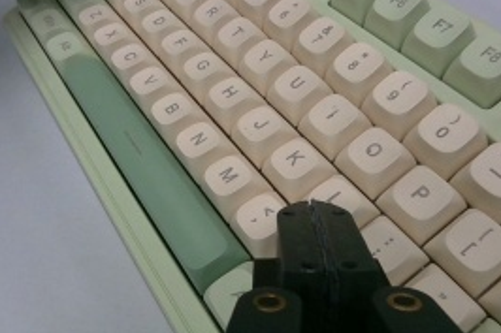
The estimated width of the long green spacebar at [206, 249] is 1.7 cm.
